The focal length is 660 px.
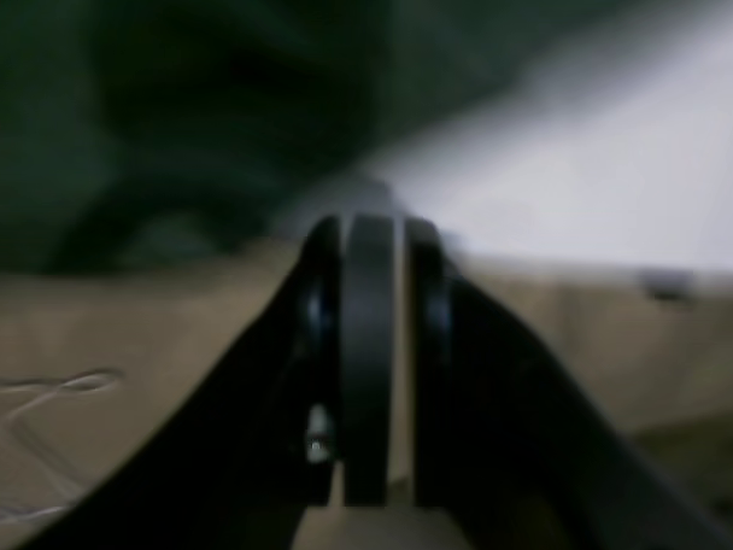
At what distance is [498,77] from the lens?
0.13 m

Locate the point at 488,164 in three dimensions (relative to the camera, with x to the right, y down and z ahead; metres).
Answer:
(0.025, -0.022, 0.133)

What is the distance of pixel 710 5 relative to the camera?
12.7cm

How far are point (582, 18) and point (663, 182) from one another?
44 millimetres

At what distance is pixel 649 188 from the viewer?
14.8 cm

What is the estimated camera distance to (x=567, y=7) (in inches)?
4.86

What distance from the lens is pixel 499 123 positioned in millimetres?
130

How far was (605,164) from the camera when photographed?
143 millimetres

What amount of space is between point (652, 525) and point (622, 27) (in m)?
0.10

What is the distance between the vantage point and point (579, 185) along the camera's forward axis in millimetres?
145

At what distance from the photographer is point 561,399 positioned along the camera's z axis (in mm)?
76

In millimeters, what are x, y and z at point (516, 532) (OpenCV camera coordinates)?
(17, 29, 72)

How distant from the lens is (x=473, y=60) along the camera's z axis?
125 mm

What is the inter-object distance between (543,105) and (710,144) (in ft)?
0.14

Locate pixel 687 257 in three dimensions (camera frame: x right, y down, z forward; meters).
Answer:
(0.080, -0.004, 0.162)
